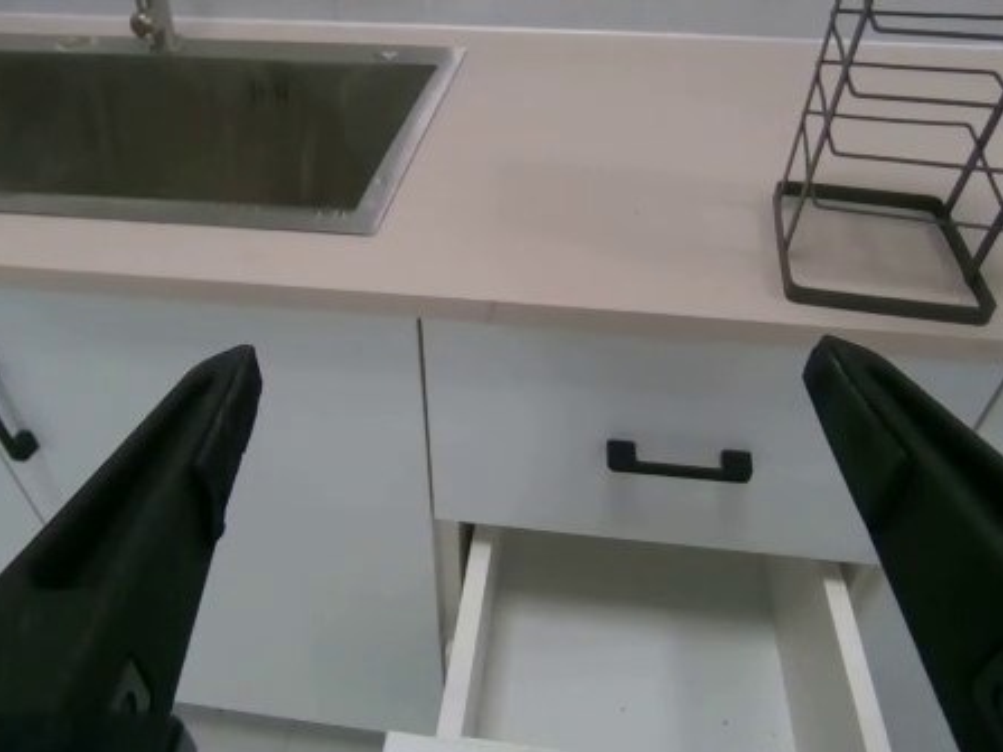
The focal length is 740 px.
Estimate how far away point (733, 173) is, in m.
0.571
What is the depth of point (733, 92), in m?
0.707
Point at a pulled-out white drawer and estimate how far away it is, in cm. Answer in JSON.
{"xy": [654, 656], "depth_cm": 69.7}
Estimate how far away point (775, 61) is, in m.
0.782
